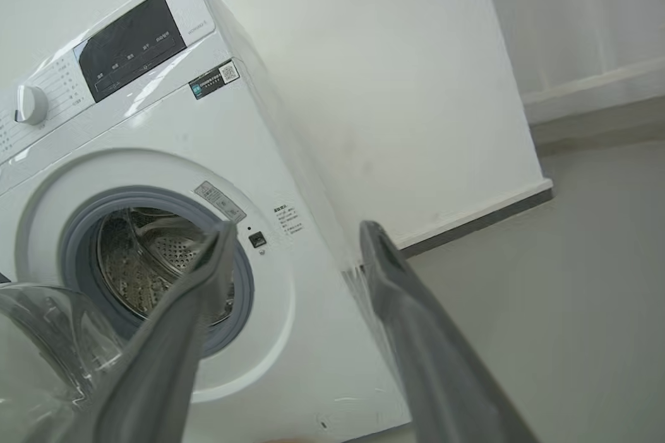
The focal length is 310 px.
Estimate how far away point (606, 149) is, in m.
1.12
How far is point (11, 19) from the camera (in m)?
0.44
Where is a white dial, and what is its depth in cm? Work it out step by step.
Location: (31, 100)
Edge pixels: (30, 123), (33, 86)
Span in pixels = sqrt((33 - 30)^2 + (123 - 86)^2) = 37 px
True span: about 5.3 cm
Distance = focal length * true span / span in pixels = 310 * 5.3 / 37 = 44.4 cm
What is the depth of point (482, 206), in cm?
103.4
